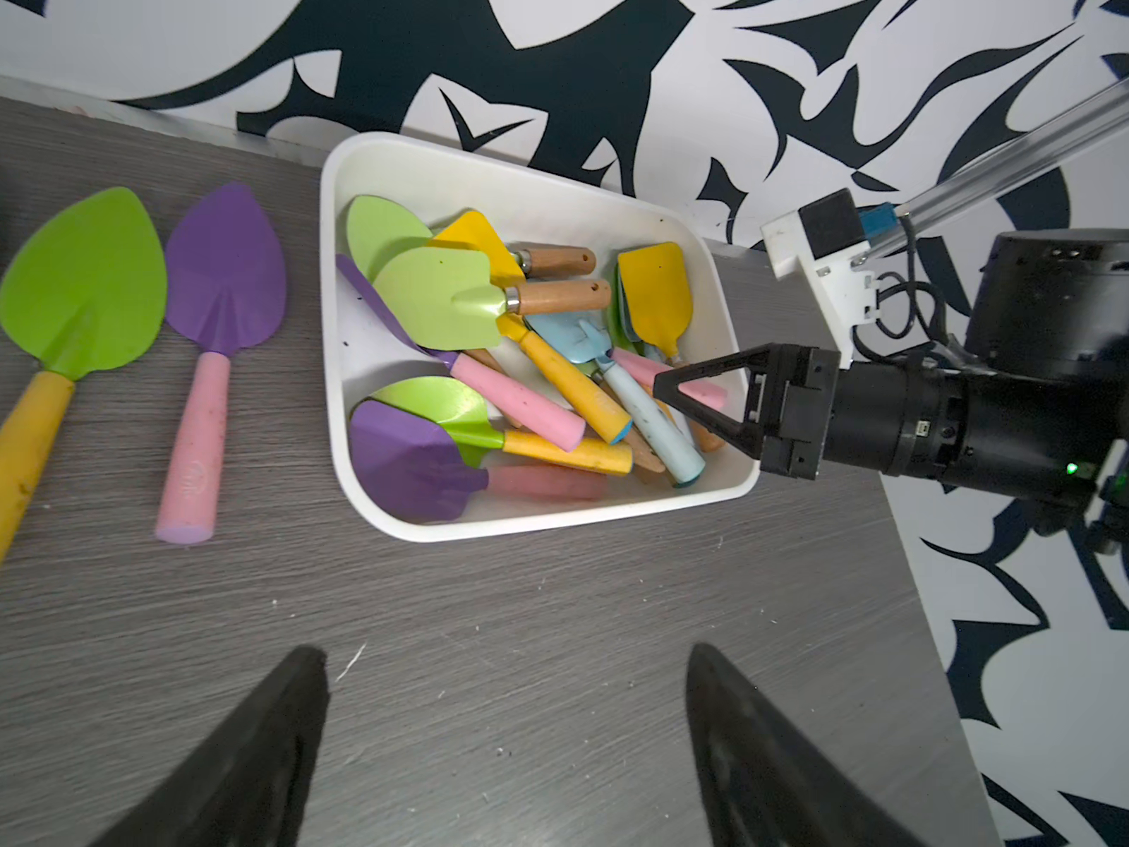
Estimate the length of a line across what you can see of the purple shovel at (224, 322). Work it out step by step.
True size ≈ 19.1 cm
Endpoints: (218, 492), (229, 184)
Size in the image = √((229 - 218)² + (492 - 184)²) = 308 px
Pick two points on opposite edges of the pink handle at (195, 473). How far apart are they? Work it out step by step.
True size ≈ 10.4 cm
Endpoints: (181, 543), (221, 354)
Size in the image = √((221 - 181)² + (543 - 354)²) = 193 px
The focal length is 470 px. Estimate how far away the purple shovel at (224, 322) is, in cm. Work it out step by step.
Distance from the camera = focal length × true size / size in the image = 470 × 19.1 / 308 = 29.1 cm
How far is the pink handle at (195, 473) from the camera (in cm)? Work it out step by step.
Distance from the camera = focal length × true size / size in the image = 470 × 10.4 / 193 = 25.3 cm
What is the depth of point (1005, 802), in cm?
57.0
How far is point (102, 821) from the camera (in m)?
0.218
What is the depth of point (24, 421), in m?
0.229
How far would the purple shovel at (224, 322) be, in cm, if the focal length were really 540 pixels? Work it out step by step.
Distance from the camera = focal length × true size / size in the image = 540 × 19.1 / 308 = 33.5 cm
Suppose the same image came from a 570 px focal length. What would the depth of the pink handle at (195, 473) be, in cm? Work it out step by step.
Distance from the camera = focal length × true size / size in the image = 570 × 10.4 / 193 = 30.7 cm
